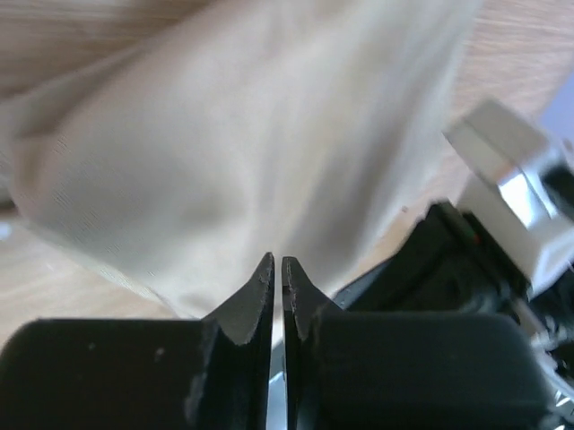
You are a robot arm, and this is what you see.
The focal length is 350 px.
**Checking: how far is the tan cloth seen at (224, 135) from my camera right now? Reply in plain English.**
The distance from the camera to the tan cloth seen at (224, 135) is 16.6cm.

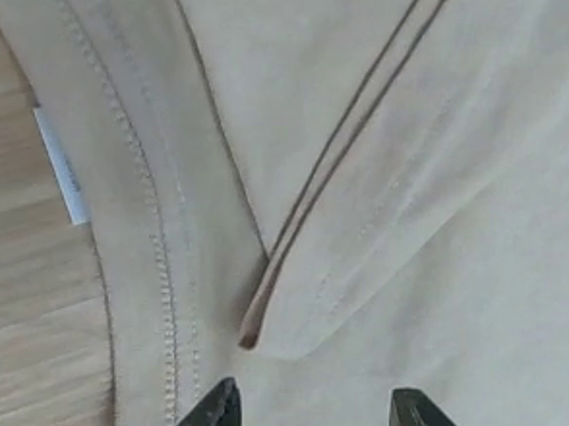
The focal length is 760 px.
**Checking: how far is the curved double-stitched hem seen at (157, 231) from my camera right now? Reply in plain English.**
The distance from the camera to the curved double-stitched hem seen at (157, 231) is 20.0cm.

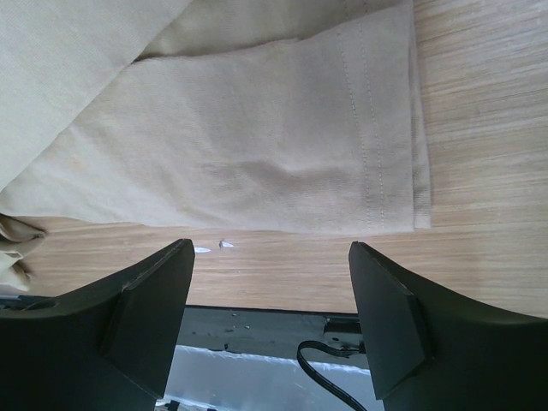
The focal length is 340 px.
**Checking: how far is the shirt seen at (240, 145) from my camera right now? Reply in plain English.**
The distance from the camera to the shirt seen at (240, 145) is 17.5cm.

